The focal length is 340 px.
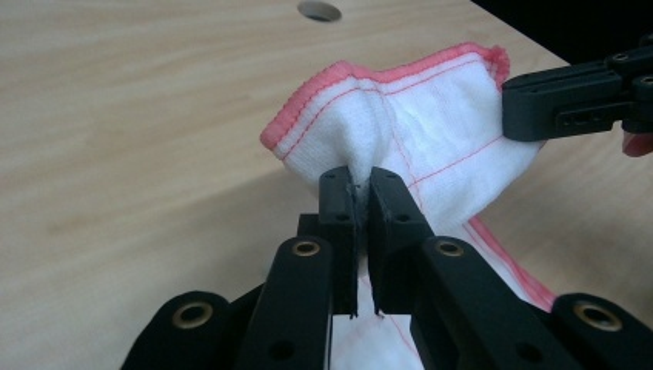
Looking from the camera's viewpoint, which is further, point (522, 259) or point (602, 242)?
point (602, 242)

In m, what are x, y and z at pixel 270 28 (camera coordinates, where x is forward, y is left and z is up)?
(0.329, 0.056, 0.155)

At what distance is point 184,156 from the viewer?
0.700 feet

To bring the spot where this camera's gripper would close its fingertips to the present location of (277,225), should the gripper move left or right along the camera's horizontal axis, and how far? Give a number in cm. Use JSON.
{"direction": "left", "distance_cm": 3.8}

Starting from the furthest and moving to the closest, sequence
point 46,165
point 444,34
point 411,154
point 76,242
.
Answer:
point 444,34
point 46,165
point 76,242
point 411,154

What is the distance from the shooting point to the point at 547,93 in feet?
0.439

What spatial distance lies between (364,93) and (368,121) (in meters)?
0.011

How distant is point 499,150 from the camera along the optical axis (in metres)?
0.144

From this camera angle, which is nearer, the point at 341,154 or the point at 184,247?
the point at 341,154

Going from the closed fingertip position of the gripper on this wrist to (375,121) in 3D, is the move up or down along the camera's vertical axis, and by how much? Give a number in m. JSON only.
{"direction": "up", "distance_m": 0.028}

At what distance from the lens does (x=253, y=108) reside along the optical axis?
253 millimetres

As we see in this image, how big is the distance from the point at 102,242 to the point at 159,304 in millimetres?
47

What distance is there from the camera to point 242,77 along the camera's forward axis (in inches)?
10.76

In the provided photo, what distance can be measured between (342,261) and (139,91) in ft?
0.760

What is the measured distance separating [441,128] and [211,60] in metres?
0.220

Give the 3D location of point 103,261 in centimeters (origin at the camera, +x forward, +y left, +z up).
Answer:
(16.5, 11.1, -3.8)

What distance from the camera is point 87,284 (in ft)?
0.515

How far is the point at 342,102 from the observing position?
10.0 cm

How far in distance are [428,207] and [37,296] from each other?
17.6 centimetres

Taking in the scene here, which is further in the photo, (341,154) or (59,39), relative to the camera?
(59,39)

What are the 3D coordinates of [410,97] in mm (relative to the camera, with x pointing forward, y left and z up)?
(129, -32, 34)

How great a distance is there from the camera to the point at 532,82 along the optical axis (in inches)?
5.57

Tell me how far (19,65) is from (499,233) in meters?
0.354

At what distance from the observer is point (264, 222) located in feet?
0.641

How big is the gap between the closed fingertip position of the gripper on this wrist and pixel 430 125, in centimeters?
4.7

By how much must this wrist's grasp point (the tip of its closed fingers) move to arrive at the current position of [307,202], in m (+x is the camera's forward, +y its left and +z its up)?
(0.096, 0.022, -0.003)

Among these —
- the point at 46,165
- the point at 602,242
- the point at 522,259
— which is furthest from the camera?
the point at 602,242
